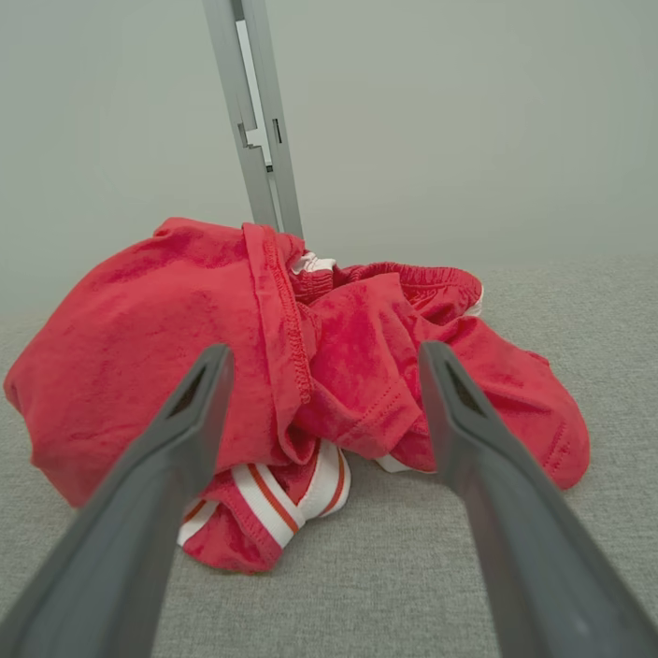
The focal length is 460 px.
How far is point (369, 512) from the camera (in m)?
0.224
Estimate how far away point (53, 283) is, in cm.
87.2
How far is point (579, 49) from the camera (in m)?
0.586
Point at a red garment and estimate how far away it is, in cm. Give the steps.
Location: (322, 329)
Opposite edges: (244, 224), (324, 514)
Size in the image = √((324 - 244)² + (514 - 224)²) = 301 px
Real size ≈ 15.9 cm
Distance from the camera = focal length · real size / size in the image = 460 · 15.9 / 301 = 24.3 cm
